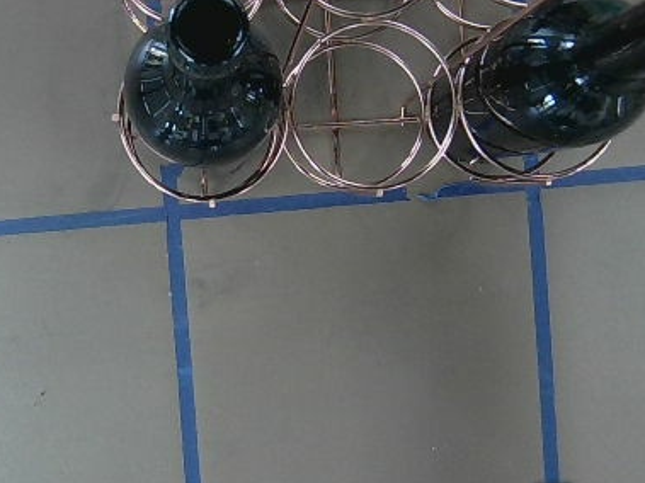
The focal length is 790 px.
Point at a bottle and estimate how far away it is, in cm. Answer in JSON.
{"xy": [201, 75], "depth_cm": 25.8}
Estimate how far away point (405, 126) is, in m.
0.514
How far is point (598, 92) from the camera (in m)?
0.331
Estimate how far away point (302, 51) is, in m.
0.509
